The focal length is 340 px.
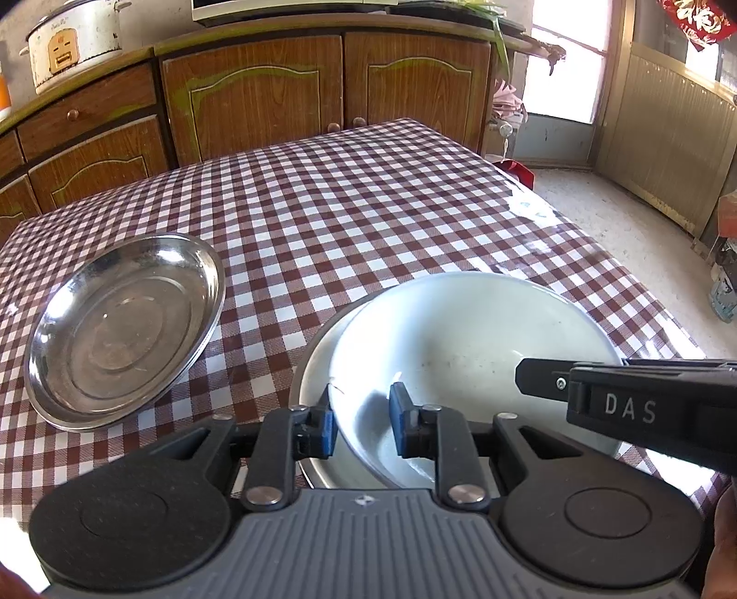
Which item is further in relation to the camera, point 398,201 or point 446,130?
point 446,130

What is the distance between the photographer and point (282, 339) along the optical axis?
254 mm

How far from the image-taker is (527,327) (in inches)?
6.55

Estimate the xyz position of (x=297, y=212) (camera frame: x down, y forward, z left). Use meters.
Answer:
(-0.118, 0.383, 0.082)

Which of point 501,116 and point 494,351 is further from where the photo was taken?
point 501,116

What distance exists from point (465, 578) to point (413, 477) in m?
0.096

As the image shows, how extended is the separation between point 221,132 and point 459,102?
56.4 centimetres

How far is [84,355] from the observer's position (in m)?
0.231

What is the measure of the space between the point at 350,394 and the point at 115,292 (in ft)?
0.962

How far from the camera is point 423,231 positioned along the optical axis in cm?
35.6

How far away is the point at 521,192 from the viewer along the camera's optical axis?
1.413 feet

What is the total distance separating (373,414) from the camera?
0.143m

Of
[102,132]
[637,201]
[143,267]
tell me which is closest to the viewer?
[143,267]

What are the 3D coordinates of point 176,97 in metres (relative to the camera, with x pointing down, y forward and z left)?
(-0.440, 0.514, 0.387)

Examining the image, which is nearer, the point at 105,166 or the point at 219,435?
the point at 219,435

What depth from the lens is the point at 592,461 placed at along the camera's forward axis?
64mm

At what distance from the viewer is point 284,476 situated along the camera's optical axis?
0.217 ft

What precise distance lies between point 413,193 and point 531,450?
15.63 inches

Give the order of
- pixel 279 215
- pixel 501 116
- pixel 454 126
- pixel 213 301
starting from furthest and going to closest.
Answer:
1. pixel 501 116
2. pixel 454 126
3. pixel 279 215
4. pixel 213 301

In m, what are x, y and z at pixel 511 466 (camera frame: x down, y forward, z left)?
(0.038, 0.074, -0.036)

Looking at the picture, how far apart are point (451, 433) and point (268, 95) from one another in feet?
2.397

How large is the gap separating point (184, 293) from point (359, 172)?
0.307 meters

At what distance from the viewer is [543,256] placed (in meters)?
0.333
